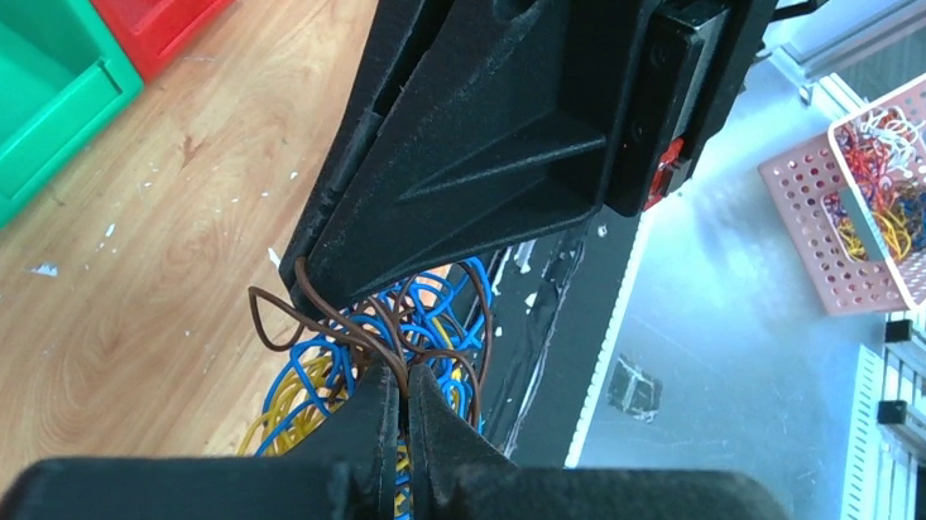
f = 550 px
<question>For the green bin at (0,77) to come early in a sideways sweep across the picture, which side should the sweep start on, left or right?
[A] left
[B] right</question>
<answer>A</answer>
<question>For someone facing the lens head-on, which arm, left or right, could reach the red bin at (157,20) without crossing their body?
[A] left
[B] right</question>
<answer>B</answer>
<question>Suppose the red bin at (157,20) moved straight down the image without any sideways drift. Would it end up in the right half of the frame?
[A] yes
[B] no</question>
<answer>B</answer>
